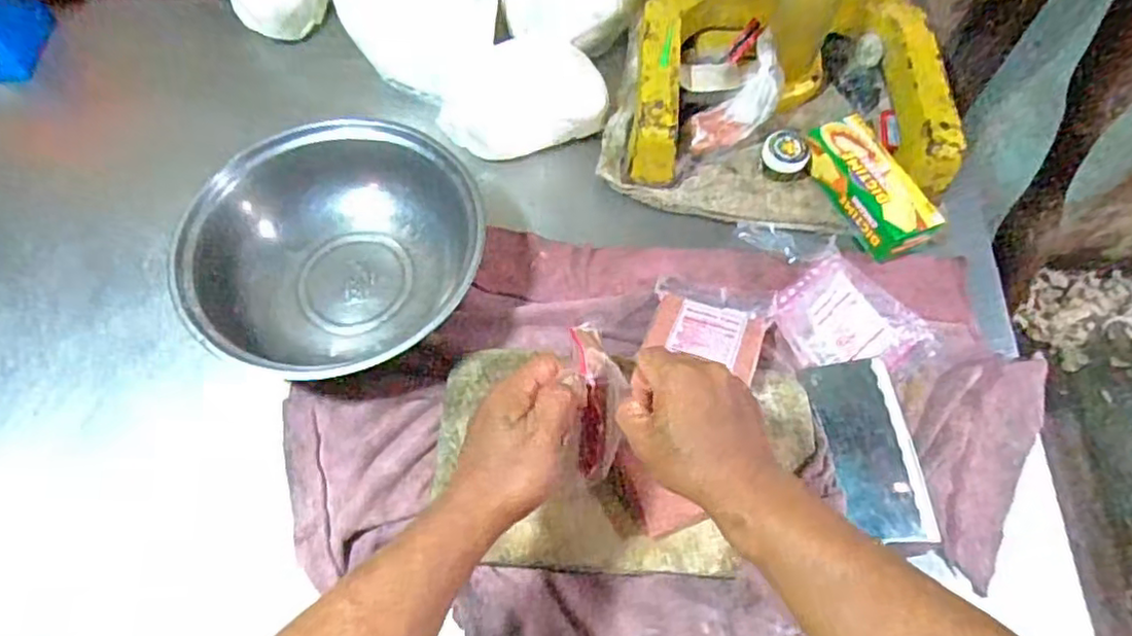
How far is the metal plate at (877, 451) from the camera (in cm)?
62.0
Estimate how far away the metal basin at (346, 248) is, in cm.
64.1
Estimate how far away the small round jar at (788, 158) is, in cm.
75.3
